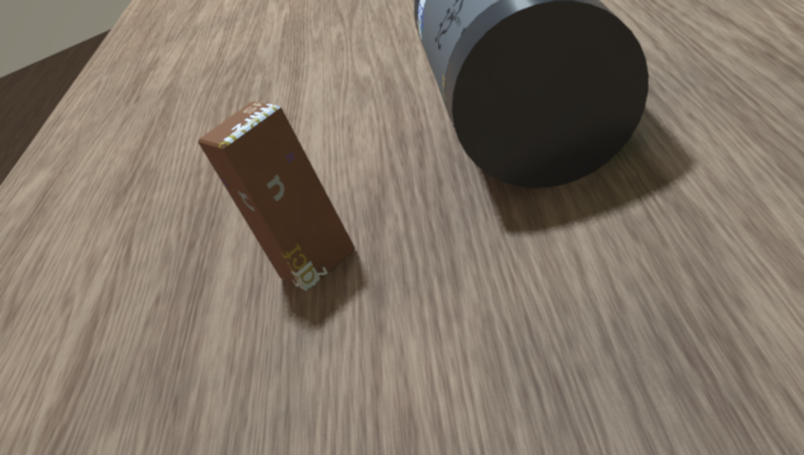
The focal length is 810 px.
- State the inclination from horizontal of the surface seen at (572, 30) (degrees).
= 90
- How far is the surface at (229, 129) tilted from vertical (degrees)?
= 90
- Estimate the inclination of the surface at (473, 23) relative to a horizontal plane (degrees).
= 27
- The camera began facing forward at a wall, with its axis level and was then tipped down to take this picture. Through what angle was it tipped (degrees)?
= 31
